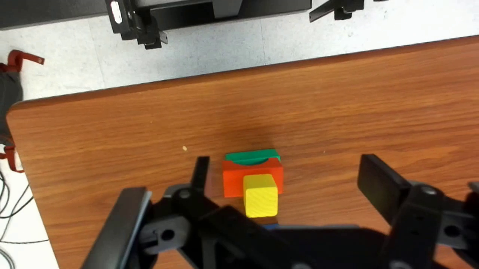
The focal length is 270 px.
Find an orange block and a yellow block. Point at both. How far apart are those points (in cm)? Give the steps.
Orange block: pixel (235, 171), depth ≈ 26.7 cm
Yellow block: pixel (260, 189), depth ≈ 23.7 cm
Offset across the image ≈ 2.5 cm
Depth offset = 26.7 - 23.7 = 3.0 cm
Total distance = √(offset across the image² + depth offset²) = √(2.5² + 3.0²) = 3.9 cm
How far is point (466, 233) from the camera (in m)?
0.112
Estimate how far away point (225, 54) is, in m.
0.997
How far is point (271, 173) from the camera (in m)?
0.270
